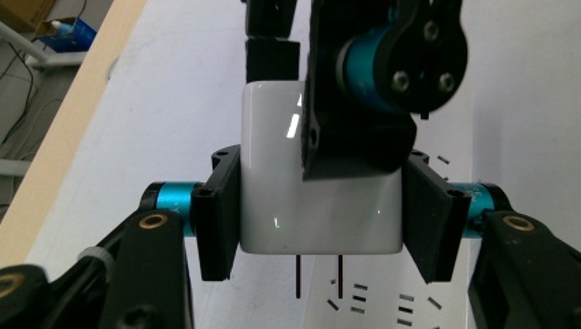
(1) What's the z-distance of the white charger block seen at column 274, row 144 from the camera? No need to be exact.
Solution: Approx. 83 mm
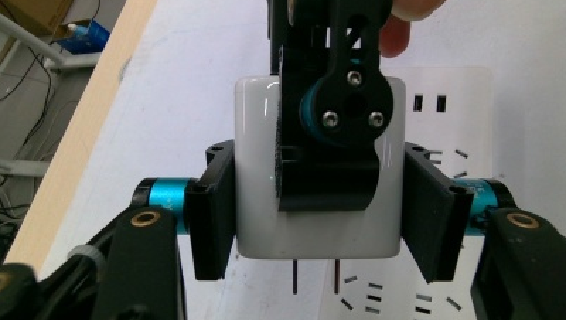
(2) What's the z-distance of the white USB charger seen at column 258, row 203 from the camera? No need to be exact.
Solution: Approx. 88 mm
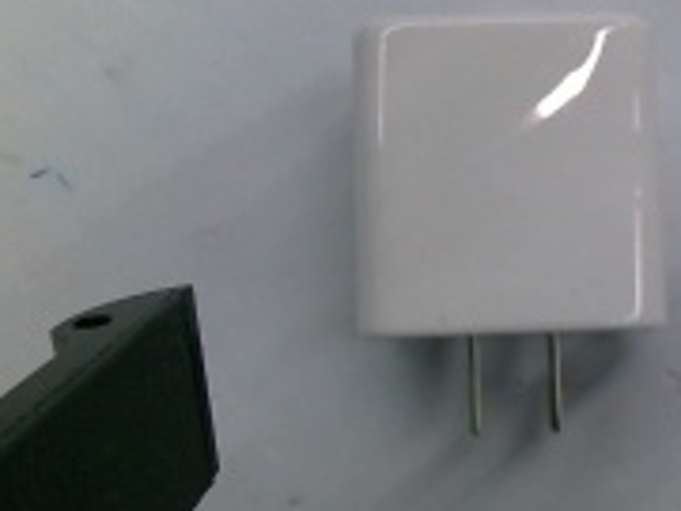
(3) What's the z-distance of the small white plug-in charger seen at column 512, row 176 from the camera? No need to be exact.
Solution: Approx. 115 mm
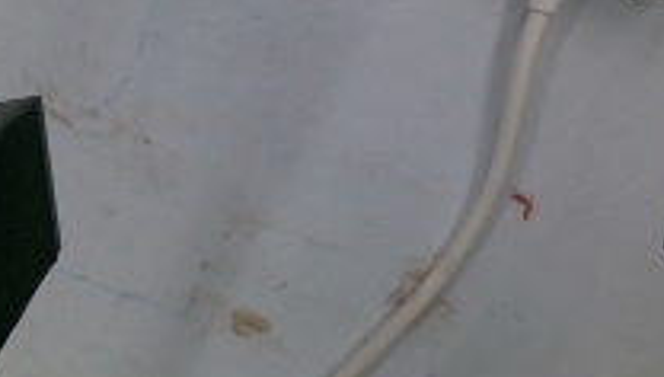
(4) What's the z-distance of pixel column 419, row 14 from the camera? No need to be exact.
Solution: Approx. 242 mm
